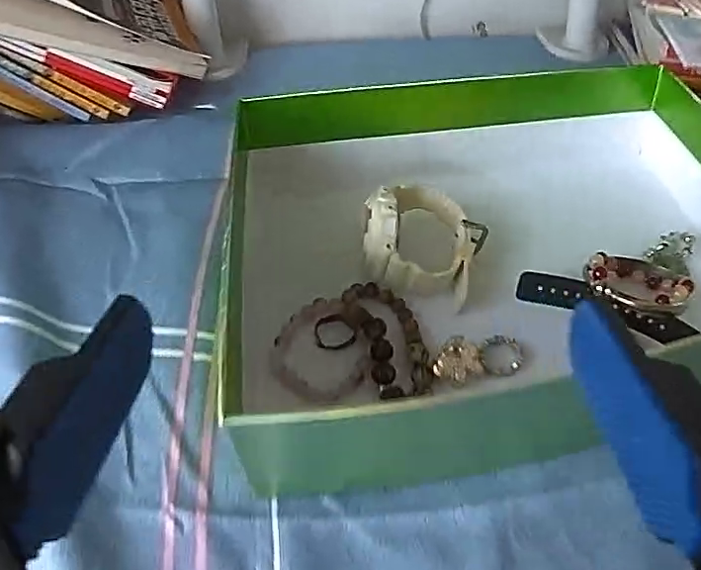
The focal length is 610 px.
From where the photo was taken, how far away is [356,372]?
29.4 cm

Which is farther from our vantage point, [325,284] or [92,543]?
[325,284]

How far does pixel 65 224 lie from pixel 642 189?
38.5cm

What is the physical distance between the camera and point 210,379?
0.296 meters

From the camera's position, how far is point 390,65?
0.524 metres

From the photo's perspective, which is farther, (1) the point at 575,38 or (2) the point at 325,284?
(1) the point at 575,38

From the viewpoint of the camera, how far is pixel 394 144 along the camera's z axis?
1.187 ft

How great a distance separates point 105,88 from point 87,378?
1.359 ft

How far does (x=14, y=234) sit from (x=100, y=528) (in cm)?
21.9

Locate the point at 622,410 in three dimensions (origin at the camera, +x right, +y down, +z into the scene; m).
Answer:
(0.044, 0.022, 0.092)

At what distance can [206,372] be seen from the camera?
298 mm

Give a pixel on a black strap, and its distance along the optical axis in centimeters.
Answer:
[556, 292], 30.7 centimeters

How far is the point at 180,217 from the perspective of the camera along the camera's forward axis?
14.74 inches

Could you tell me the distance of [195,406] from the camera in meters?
0.285

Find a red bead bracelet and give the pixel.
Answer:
[641, 276]

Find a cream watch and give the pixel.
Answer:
(416,242)

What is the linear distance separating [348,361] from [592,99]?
0.736ft

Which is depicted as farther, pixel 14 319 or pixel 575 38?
pixel 575 38

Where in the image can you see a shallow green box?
(458,93)

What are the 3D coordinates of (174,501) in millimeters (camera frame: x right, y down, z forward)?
(-76, 99, 251)

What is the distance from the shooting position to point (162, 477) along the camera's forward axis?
0.260 meters
